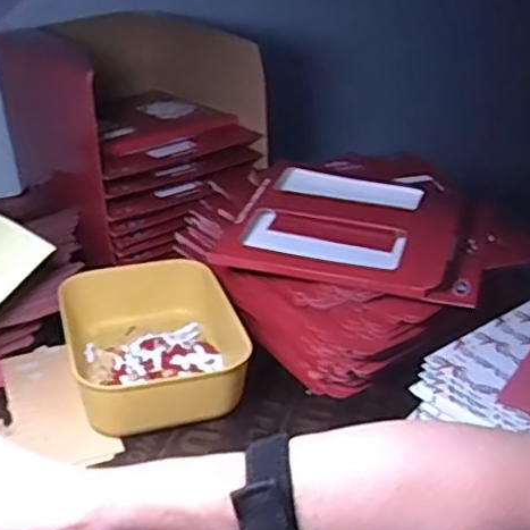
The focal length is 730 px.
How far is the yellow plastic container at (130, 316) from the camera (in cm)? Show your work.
Edges: (71, 368), (248, 333)
Actual size ≈ 15.8 cm
Size in pixels = sqrt((248 - 71)^2 + (368 - 333)^2) = 180 px
Distance from the camera = focal length * actual size / size in pixels = 730 * 15.8 / 180 = 64.1 cm
